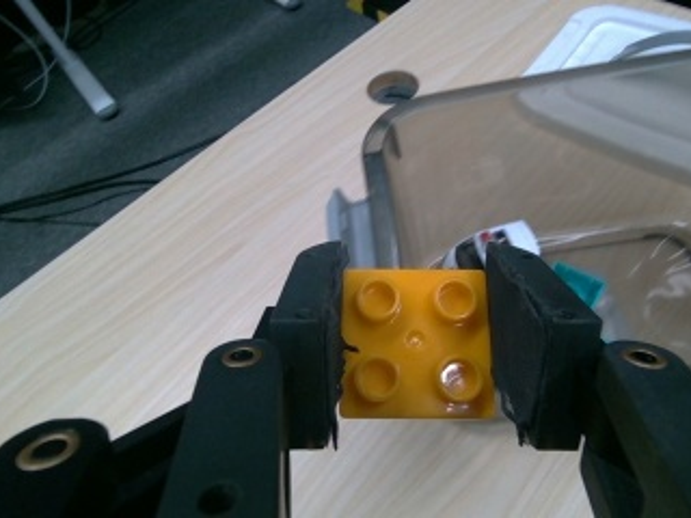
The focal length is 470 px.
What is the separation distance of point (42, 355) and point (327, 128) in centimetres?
29.0

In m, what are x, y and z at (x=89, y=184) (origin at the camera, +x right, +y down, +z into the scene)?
(-0.744, -0.218, 1.414)

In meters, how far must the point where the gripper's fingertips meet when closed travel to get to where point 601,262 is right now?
0.251

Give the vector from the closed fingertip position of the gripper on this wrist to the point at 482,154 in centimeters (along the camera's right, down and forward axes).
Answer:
(6.5, -7.0, 16.2)

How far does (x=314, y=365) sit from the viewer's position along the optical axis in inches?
2.98

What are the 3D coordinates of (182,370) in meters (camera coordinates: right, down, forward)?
(-0.111, 0.076, 0.328)

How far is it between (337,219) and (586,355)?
170 mm

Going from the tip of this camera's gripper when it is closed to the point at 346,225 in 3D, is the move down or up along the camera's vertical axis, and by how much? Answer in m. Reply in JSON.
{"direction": "up", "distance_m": 0.024}

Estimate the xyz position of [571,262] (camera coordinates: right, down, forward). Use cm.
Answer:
(15.5, 0.2, 31.1)

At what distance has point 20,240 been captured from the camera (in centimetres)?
134.3

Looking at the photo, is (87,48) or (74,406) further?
(87,48)

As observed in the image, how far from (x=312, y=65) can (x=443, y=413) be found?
1586 millimetres

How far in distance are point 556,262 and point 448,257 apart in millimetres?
75

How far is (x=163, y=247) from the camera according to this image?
391 mm

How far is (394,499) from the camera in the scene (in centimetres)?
26.1

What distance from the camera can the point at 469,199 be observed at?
35.7 centimetres

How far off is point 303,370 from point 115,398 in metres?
0.301

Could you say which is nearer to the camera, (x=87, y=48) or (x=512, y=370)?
(x=512, y=370)

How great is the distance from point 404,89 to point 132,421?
355mm

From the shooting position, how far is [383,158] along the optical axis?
226 mm

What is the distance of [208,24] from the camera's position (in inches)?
69.92

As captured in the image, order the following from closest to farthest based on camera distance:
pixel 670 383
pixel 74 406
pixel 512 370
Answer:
pixel 670 383 → pixel 512 370 → pixel 74 406

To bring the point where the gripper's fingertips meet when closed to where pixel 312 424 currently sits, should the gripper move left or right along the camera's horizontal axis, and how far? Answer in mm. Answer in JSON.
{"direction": "left", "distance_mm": 22}

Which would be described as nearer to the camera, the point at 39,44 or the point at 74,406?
the point at 74,406

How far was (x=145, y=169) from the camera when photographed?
140.8 centimetres

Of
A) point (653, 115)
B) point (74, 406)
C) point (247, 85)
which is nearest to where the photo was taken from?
point (653, 115)

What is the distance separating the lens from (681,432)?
0.052m
